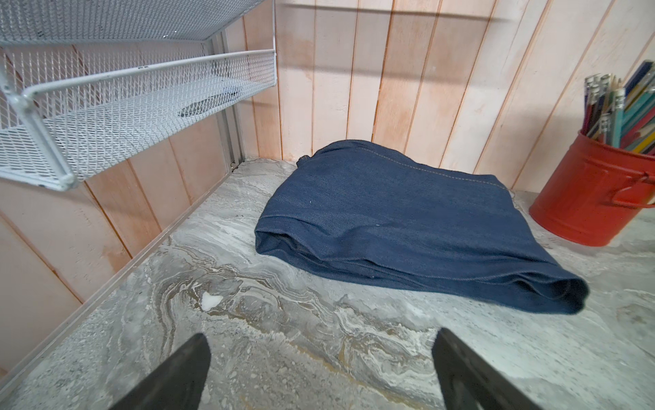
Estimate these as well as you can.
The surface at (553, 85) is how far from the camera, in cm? Approximately 34.9 centimeters.
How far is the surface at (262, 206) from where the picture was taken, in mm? About 347 millimeters.
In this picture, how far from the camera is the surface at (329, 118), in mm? Roughly 435 millimeters from the viewpoint.
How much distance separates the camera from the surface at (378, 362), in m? Close to 0.188 meters.
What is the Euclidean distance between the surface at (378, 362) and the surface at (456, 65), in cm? approx 40.6 centimeters
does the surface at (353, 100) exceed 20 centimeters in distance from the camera Yes.
